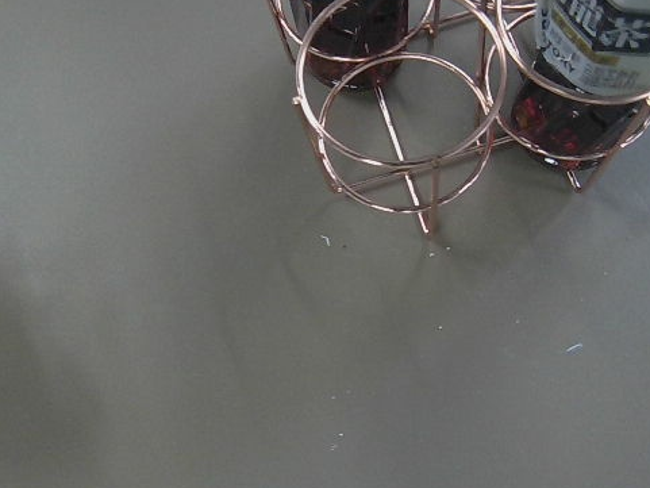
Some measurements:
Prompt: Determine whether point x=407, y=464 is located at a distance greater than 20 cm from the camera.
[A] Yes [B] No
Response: A

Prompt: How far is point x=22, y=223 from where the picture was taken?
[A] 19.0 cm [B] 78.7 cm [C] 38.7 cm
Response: C

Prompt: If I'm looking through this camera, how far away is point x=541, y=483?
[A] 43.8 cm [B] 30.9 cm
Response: B

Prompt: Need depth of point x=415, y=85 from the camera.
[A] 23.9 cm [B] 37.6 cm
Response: B

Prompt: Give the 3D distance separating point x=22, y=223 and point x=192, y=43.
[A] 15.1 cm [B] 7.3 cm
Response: A

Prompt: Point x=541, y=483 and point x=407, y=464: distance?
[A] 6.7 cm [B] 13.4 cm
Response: A

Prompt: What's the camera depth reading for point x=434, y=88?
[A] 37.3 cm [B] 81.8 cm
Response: A

